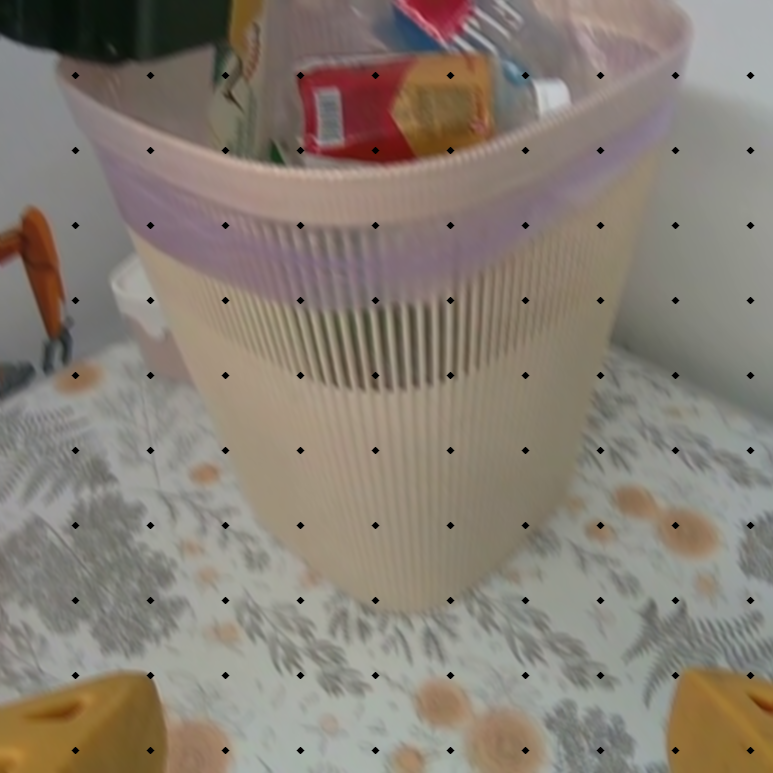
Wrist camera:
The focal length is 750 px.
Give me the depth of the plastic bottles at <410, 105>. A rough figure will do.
Around 0.34 meters.
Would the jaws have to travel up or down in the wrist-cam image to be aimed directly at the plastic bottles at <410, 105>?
Up, in its own frame.
